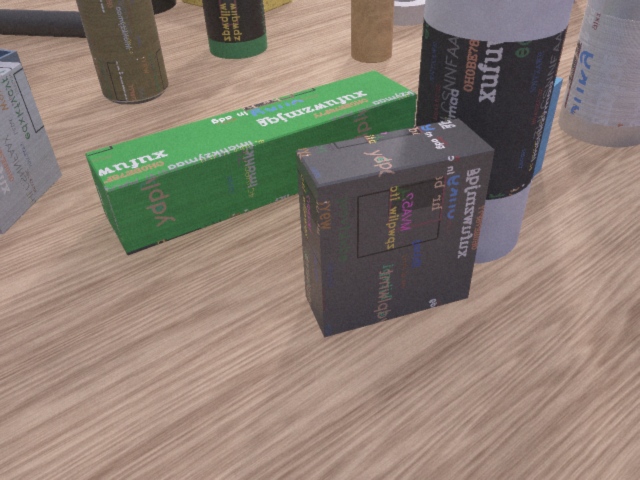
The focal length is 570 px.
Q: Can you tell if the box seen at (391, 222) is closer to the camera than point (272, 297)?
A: yes
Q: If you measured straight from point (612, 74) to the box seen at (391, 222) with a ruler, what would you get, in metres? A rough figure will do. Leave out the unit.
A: 0.22
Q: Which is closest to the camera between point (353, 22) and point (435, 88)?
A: point (435, 88)
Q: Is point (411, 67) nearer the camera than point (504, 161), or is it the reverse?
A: point (504, 161)
